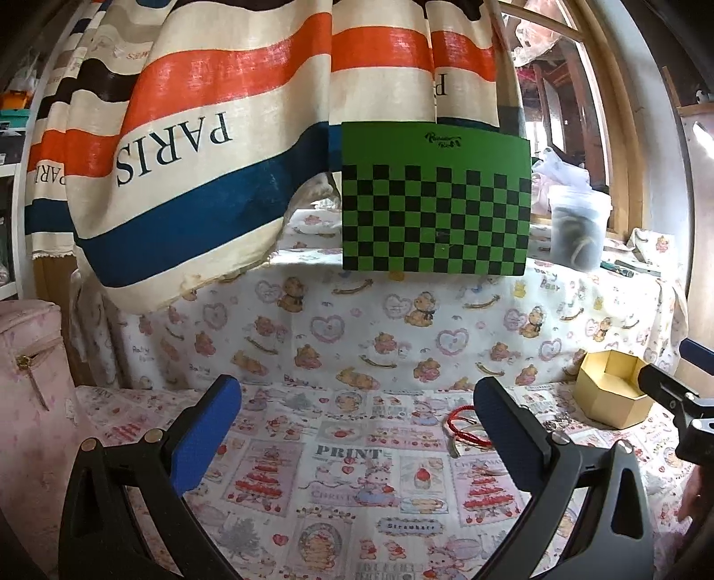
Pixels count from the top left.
Who is nearer to the camera, the spot at pixel (209, 382) or the striped curtain located at (201, 134)?
the striped curtain located at (201, 134)
Who is nearer to the camera, the spot at pixel (425, 350) or the spot at pixel (260, 152)?
the spot at pixel (260, 152)
Who is nearer to the camera, the spot at pixel (459, 422) or the spot at pixel (244, 277)?
the spot at pixel (459, 422)
Any idea how far the spot at pixel (244, 277) is from the striped curtain located at (201, 134)?
16 centimeters
Depth reading at the spot at pixel (557, 298)?
25 centimeters
